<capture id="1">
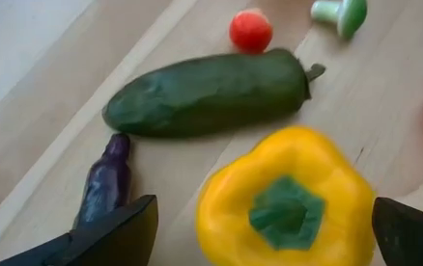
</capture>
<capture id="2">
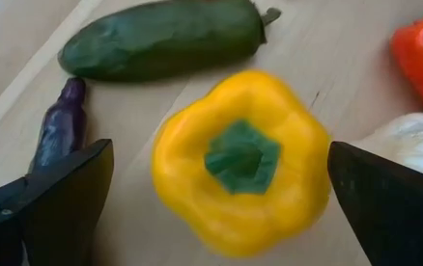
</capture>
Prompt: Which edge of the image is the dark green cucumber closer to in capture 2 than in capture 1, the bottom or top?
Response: top

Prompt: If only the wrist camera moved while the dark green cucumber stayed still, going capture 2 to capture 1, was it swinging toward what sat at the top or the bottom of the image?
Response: the top

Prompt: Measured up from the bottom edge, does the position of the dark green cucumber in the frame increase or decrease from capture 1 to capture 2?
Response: increase

